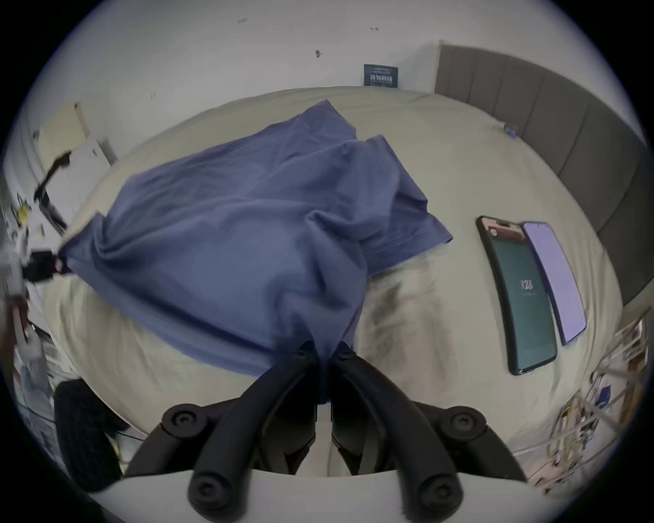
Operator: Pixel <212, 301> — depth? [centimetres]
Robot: 13.7
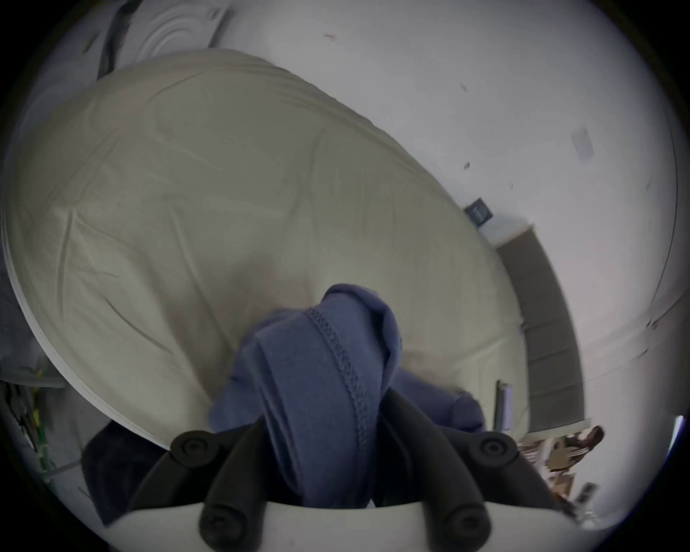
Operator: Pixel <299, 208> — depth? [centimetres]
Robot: 28.9
